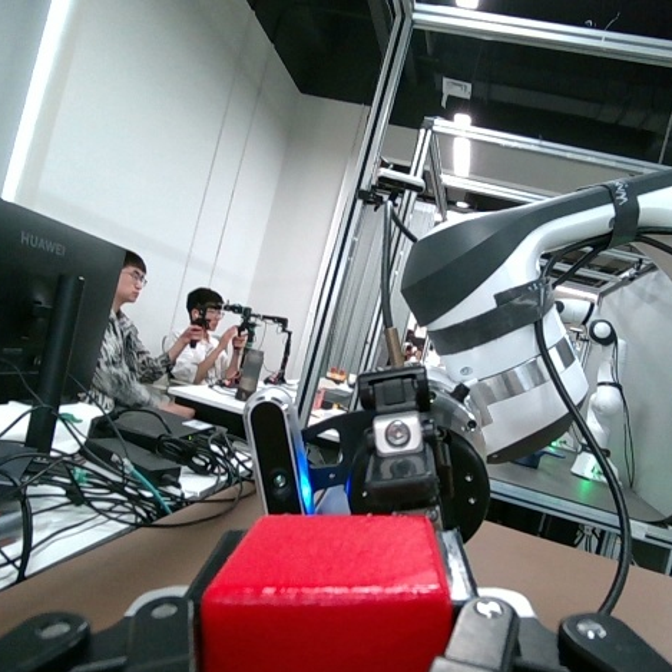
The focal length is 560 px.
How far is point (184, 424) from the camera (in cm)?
124.8
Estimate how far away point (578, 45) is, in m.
1.358
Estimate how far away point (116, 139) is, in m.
3.156
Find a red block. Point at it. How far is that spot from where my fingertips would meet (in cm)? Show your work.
Where the fingertips would meet: pixel (340, 560), depth ≈ 16.4 cm
Red block: pixel (324, 601), depth ≈ 10.2 cm
Ahead = object depth - fingertip depth = 10.2 - 16.4 = -6.2 cm
Right of the fingertips ≈ 0.1 cm
Down from the fingertips ≈ -1.6 cm
Total distance = √(ahead² + right² + down²) = √((-6.2)² + 0.1² + (-1.6)²) = 6.4 cm
